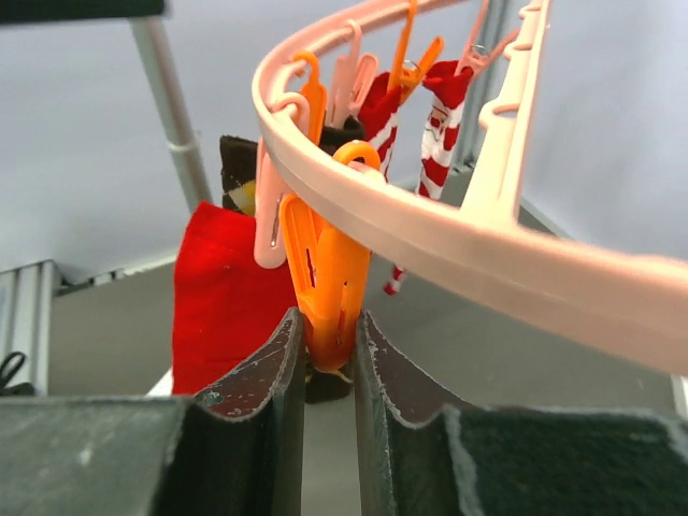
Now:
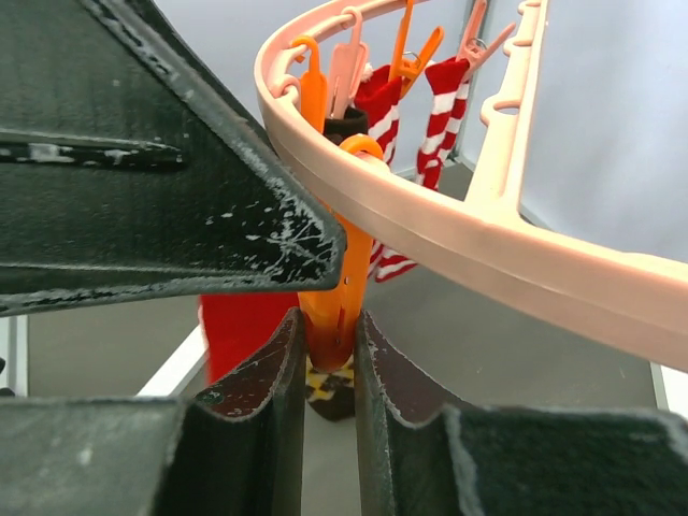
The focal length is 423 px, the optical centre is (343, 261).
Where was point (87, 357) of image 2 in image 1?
[104, 356]
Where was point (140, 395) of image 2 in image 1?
[147, 395]
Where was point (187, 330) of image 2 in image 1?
hidden
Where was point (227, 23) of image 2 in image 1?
[241, 33]
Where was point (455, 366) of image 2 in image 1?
[464, 371]
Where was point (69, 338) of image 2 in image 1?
[87, 337]
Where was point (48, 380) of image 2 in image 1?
[67, 377]
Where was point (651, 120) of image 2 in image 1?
[669, 122]
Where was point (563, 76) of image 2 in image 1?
[578, 79]
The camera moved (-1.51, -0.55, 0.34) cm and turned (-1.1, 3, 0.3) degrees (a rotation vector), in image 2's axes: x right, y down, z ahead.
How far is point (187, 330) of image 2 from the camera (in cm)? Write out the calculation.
Match in image 1: hidden, so can't triangulate
Depth by eye: about 51.5 cm
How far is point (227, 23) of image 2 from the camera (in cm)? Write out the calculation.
Match in image 1: (241, 33)
Lens distortion: small
Corrected for the turn = (241, 33) rotated by (1.1, -3, -0.3) degrees = (215, 20)
Parallax in x = 215 - 227 = -12 px
Pixels from centre = 215 - 343 = -128 px
Depth = (focal length * move right - pixels from centre * move ahead) / parallax = (423 * (-1.51) - (-128) * 0.34) / (-12) = (-638.73 - (-43.52)) / (-12) = -595.21 / (-12) = 49.6 cm
